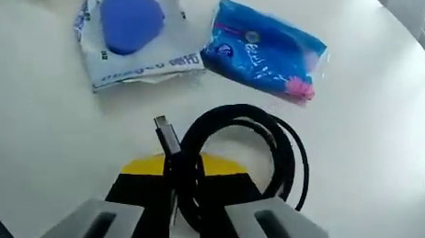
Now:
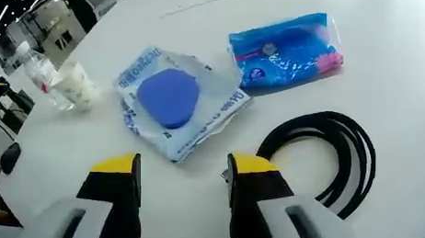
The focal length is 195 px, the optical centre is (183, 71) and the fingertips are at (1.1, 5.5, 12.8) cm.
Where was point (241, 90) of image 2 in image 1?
[200, 55]
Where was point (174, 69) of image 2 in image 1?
out of view
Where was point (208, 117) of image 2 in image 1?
[152, 61]
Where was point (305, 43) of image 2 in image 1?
[290, 56]
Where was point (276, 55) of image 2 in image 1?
[254, 46]
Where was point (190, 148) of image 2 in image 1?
[116, 81]
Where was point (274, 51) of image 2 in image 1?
[255, 42]
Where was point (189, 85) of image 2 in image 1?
[154, 21]
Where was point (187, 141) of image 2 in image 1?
[116, 73]
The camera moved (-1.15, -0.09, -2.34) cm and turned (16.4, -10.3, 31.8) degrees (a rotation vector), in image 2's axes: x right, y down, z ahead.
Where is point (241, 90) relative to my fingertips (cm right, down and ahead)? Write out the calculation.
Same point in image 1: (200, 55)
Lens distortion: small
With the camera's turn undone = (200, 55) rotated by (-16.4, 10.3, -31.8) degrees = (239, 92)
Disparity in x = 239 - 241 = -2 px, too small to triangulate
Depth by eye ≈ 20.0 cm
Right of the camera ≈ 6.2 cm
Down from the camera ≈ 2.0 cm
Offset = (right, down, depth) - fingertips = (6.2, 2.0, 20.0) - (1.1, 5.5, 12.8) = (5.1, -3.5, 7.2) cm
Between the fingers? no
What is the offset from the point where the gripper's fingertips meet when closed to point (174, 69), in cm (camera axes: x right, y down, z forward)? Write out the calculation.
Same point in image 1: out of view, so can't triangulate
Depth by eye ≈ 28.5 cm
Right of the camera = (x - centre x) * depth / focal length = (174 - 183) * 28.5 / 195 = -1.3 cm
Down from the camera = (y - centre y) * depth / focal length = (69 - 71) * 28.5 / 195 = -0.3 cm
Offset = (right, down, depth) - fingertips = (-1.3, -0.3, 28.5) - (1.1, 5.5, 12.8) = (-2.4, -5.8, 15.7) cm
Between the fingers? no
